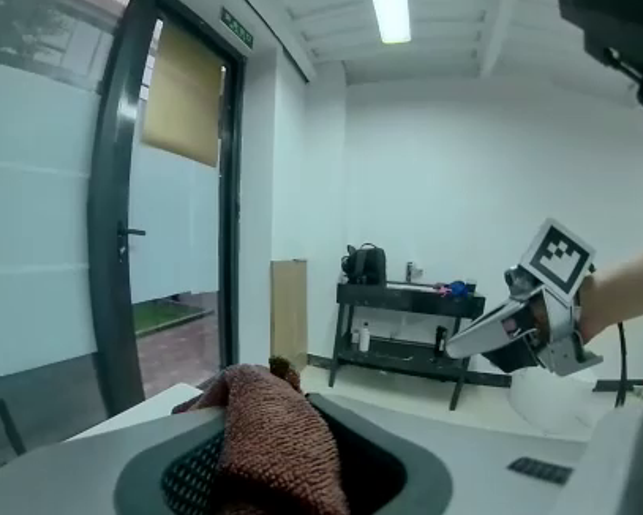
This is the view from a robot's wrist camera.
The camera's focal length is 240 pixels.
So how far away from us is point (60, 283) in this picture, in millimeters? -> 596 millimeters
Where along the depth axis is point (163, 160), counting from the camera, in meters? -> 1.042 meters
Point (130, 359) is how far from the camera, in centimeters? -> 84.8 centimeters
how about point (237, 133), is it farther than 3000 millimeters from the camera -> nope
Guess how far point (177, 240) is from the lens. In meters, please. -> 1.159 meters
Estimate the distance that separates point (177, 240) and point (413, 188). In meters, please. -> 1.828 meters
